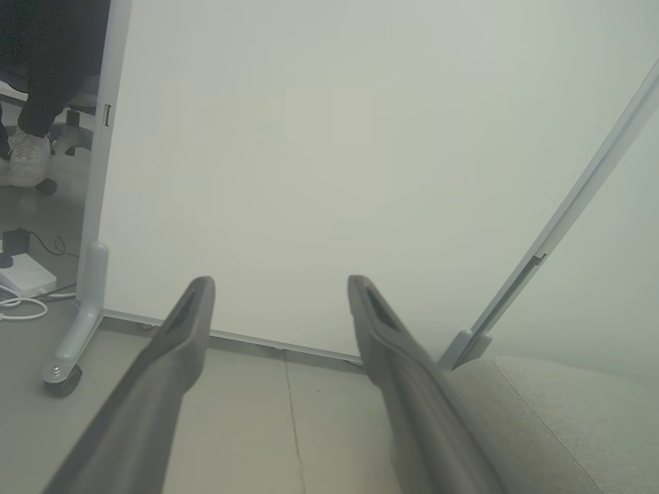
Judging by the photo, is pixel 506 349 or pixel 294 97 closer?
pixel 294 97

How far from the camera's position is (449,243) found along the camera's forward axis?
32.79 inches

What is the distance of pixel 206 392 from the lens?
71.5 cm

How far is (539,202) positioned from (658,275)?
538mm

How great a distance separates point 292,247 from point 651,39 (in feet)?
2.663

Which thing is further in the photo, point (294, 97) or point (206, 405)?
point (206, 405)

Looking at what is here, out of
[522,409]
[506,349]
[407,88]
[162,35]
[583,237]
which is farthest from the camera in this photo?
[506,349]

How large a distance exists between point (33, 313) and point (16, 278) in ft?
0.383

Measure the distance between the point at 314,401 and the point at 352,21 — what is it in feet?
2.658

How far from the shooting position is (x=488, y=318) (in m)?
0.989

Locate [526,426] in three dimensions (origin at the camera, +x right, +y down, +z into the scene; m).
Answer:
(0.311, 0.284, 0.545)

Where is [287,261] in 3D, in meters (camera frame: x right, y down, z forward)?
(-0.093, 0.033, 0.748)

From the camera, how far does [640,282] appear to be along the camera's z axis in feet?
3.393

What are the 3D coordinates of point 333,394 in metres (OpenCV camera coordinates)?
(0.011, 0.393, 0.880)

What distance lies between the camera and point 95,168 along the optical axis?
0.561 meters

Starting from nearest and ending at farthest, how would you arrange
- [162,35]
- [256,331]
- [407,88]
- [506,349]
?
[162,35]
[407,88]
[256,331]
[506,349]

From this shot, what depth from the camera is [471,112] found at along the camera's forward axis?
690mm

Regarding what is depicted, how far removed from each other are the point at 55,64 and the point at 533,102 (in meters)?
1.321

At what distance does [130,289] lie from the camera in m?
0.688

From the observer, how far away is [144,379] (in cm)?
6.5

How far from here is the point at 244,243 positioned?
70.3cm

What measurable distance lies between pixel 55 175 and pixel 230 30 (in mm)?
1300

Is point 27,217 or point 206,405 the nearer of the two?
point 206,405
